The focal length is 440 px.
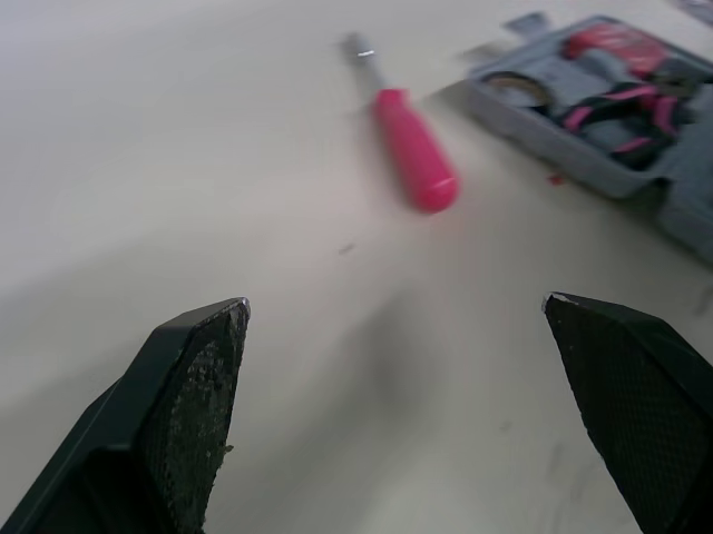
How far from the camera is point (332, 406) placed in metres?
0.127

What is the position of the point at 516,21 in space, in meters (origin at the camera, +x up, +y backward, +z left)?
(0.188, -0.330, -0.118)

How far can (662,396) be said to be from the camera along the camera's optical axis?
0.064 metres

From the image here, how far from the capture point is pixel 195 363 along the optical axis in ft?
0.233

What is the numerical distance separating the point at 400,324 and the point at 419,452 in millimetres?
41

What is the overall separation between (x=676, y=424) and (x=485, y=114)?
0.206m

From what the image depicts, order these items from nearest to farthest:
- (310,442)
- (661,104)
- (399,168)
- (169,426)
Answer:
1. (169,426)
2. (310,442)
3. (399,168)
4. (661,104)

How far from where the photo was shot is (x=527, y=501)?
123 mm

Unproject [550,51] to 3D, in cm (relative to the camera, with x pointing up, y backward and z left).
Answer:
(14.3, -28.7, -12.5)

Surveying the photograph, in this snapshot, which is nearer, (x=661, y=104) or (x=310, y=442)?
(x=310, y=442)

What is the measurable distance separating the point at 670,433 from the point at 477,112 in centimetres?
20.7

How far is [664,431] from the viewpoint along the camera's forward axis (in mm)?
65

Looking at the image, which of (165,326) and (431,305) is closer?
(165,326)

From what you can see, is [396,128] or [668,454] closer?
[668,454]

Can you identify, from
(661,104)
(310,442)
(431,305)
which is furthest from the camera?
(661,104)

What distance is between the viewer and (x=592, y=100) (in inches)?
10.08

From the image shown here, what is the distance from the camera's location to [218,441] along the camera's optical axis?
0.081 meters

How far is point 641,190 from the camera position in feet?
0.711

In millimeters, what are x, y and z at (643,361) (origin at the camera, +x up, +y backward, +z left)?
(-14, -69, -44)

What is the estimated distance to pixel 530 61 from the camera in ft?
0.887

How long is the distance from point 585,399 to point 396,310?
0.075 meters

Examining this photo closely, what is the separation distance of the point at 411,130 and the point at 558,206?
0.076 m

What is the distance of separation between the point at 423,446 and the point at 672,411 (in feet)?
0.252
